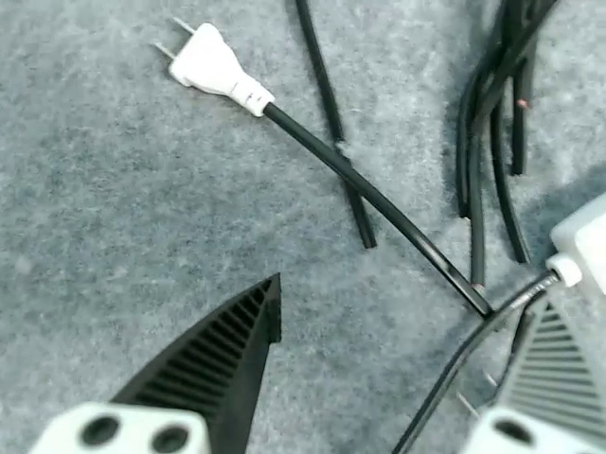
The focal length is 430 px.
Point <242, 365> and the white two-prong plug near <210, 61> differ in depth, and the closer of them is point <242, 365>.
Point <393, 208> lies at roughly 0.156 m from the camera.
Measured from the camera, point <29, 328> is 0.171 m away.
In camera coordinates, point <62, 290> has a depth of 0.172 m.
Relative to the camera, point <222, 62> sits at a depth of 0.162 m.
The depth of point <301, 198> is 0.170 m.
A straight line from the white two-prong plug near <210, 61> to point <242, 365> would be 0.116 m long.
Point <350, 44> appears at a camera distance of 0.173 m.
